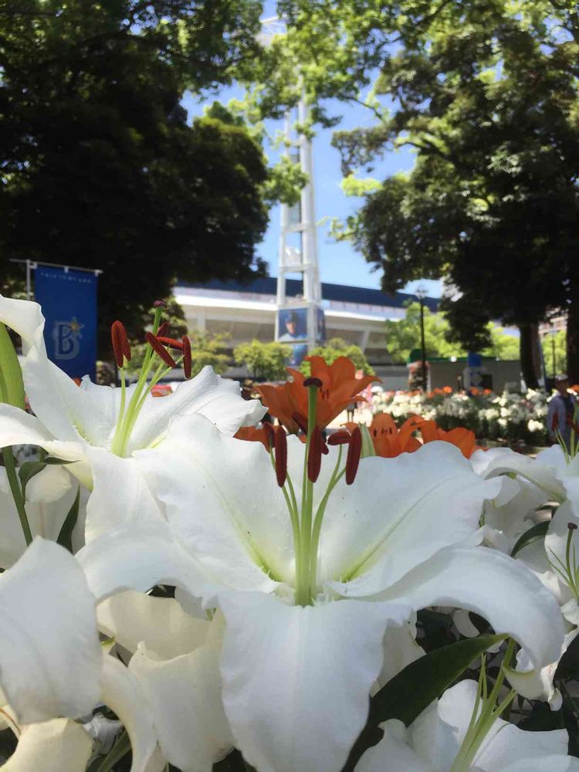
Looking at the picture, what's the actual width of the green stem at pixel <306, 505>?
4 mm

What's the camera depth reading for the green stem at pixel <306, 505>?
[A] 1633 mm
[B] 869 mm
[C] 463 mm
C

